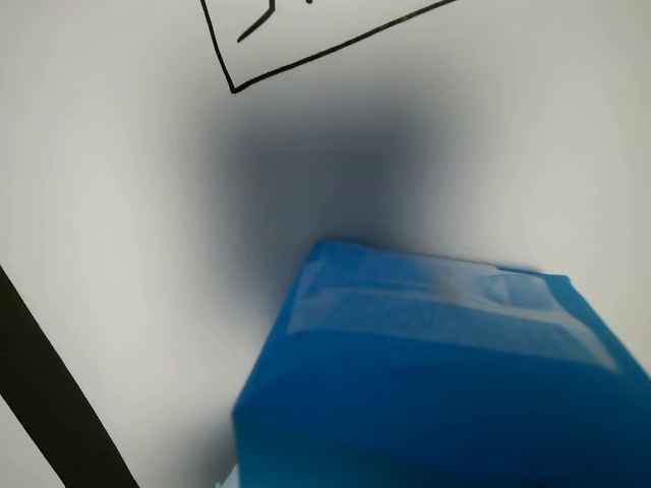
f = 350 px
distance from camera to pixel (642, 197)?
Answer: approx. 8.5cm
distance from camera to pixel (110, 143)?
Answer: approx. 7.6cm
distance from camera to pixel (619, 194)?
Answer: approx. 8.5cm
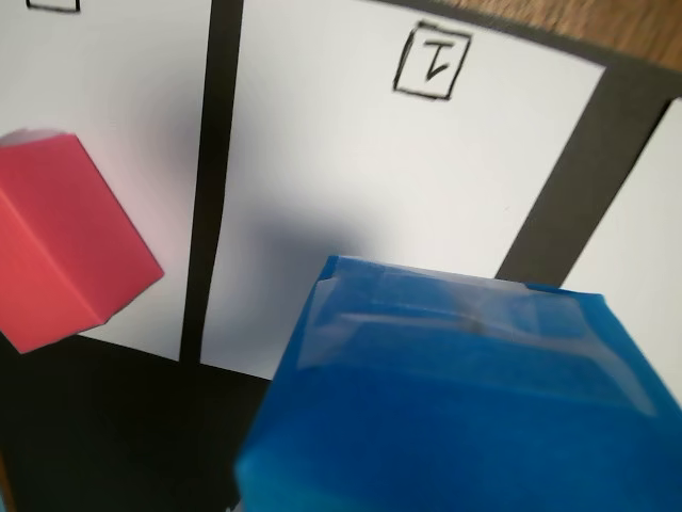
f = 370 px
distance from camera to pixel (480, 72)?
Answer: approx. 13.3cm
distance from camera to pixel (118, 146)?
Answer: approx. 14.8cm
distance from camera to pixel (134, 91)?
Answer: approx. 13.8cm
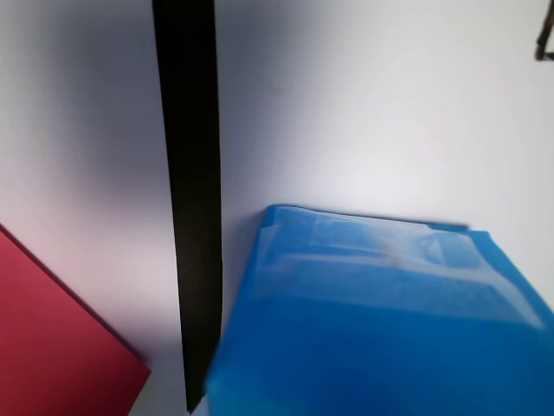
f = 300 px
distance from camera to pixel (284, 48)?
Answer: approx. 6.9cm
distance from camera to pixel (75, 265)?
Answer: approx. 10.3cm
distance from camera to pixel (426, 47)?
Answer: approx. 6.9cm
